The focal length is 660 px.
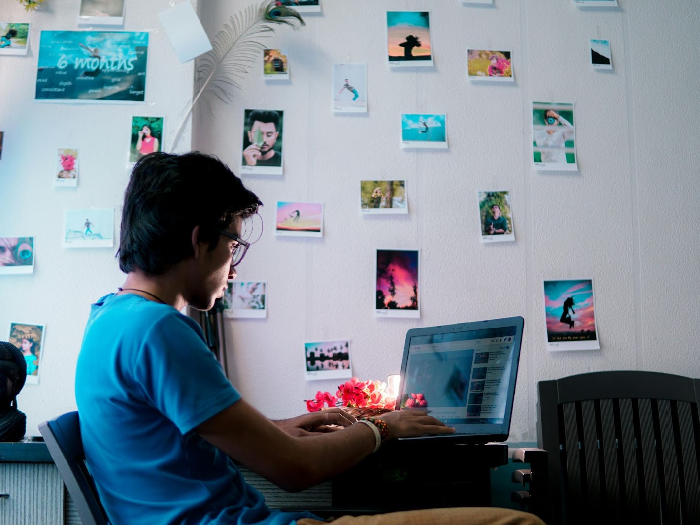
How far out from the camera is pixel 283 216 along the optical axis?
2.42m

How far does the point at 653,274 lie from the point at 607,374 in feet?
1.63

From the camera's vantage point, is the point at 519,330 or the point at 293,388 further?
the point at 293,388

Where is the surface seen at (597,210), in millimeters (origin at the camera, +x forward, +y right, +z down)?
(2474, 918, -193)

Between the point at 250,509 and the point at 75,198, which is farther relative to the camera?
the point at 75,198

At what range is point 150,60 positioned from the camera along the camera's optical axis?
93.1 inches

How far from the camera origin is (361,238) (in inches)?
95.7

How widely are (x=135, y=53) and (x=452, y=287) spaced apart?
1415 millimetres

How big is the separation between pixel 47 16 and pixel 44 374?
1283 mm

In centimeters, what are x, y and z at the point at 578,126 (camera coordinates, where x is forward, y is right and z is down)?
(251, 86, -51)

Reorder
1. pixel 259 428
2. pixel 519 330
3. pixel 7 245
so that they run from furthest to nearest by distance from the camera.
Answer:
pixel 7 245, pixel 519 330, pixel 259 428

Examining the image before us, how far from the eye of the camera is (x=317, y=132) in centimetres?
248

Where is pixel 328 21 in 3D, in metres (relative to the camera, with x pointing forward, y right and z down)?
(2.53, -0.08, -0.92)

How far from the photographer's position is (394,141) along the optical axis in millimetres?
2477

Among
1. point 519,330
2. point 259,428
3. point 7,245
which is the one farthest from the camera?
point 7,245

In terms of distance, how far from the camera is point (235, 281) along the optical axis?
2384 millimetres

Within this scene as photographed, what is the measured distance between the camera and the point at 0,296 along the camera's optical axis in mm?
2270

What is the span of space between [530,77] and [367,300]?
3.46ft

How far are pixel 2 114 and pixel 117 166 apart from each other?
1.50 ft

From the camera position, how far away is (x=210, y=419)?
953 millimetres

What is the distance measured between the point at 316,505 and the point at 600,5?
82.9 inches

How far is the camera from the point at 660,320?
2419mm

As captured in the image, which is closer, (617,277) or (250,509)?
(250,509)
